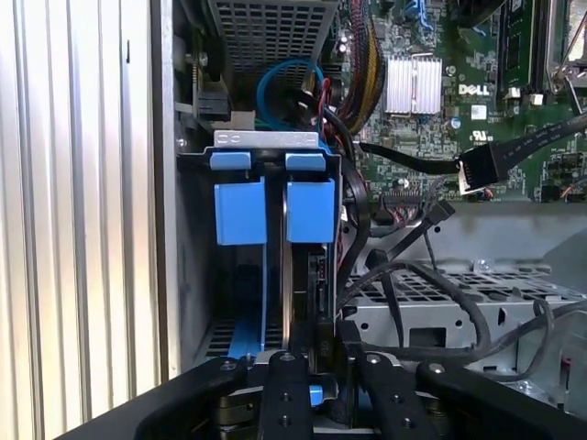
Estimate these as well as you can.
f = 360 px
Of the point at 422,368 and the metal drive cage at 434,315, which one is farther from the camera?
Answer:
The metal drive cage at 434,315
Checking: how far is the disk at 311,214 from the metal drive cage at 434,315?
Answer:
4.8 in
Given the point at 311,27 and the point at 520,343, return the one farther from the camera.
Answer:
The point at 520,343
Give me the depth of the disk at 311,214.
Answer:
6.1 in
I'm trying to tell which is farther from the camera, the point at 499,402 or the point at 231,124.
Answer:
The point at 231,124
dist the point at 499,402 to the point at 98,386?
Answer:
12.9 in
Compare the depth of the point at 342,275 and the point at 98,386; which is closer to the camera?
Answer:
The point at 342,275
